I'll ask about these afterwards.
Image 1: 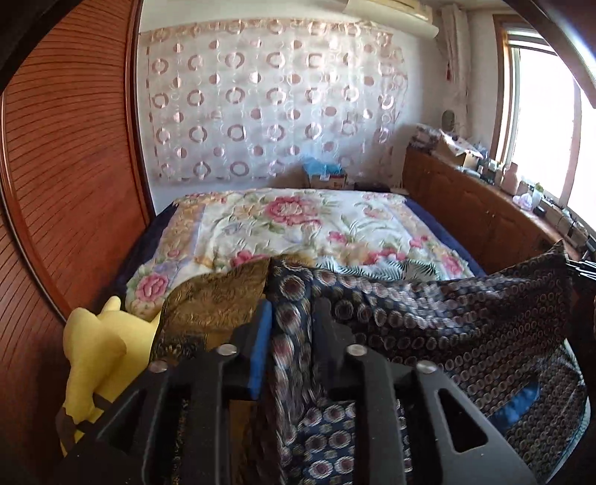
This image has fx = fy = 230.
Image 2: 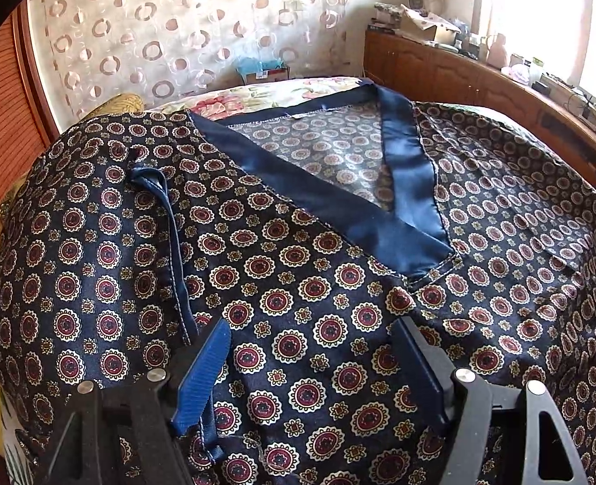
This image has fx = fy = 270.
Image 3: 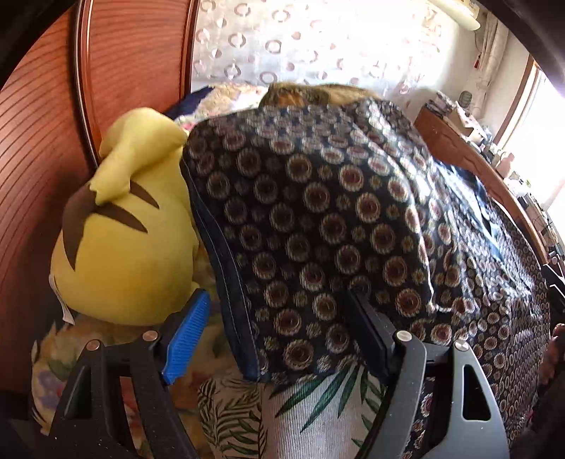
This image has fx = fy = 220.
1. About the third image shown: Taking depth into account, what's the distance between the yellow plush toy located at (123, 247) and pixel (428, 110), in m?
2.44 metres
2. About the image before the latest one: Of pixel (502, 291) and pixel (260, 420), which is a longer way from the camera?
pixel (502, 291)
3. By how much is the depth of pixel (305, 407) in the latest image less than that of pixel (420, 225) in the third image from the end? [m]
0.96 metres
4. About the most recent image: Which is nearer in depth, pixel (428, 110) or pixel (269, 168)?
pixel (269, 168)
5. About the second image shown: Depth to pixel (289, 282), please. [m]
0.14 metres
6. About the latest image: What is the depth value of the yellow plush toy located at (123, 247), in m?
0.21 metres
